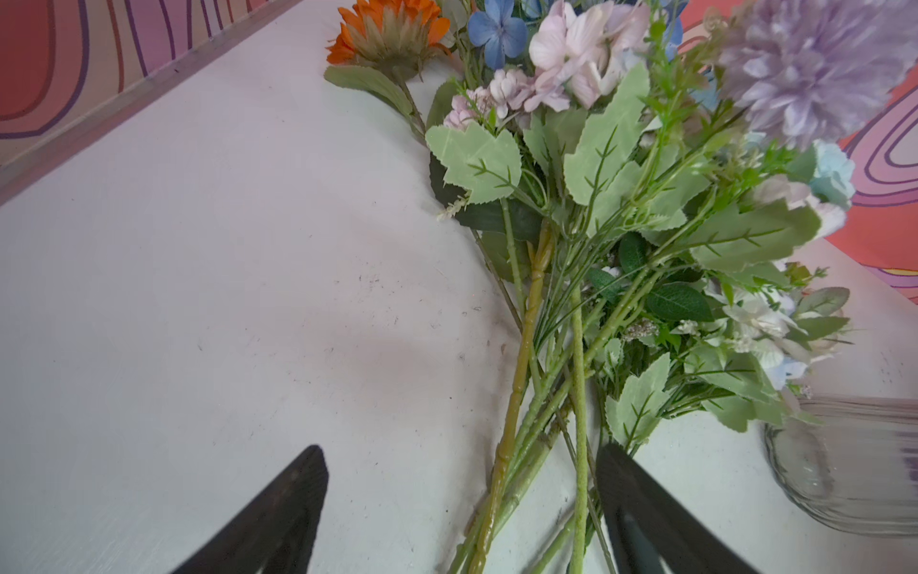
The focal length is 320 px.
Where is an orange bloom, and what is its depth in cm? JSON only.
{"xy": [390, 37], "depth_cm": 25.4}
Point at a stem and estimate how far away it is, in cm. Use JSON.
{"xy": [546, 244], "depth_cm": 22.8}
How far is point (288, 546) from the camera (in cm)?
8.1
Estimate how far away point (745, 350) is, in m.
0.202
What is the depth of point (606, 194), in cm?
18.9
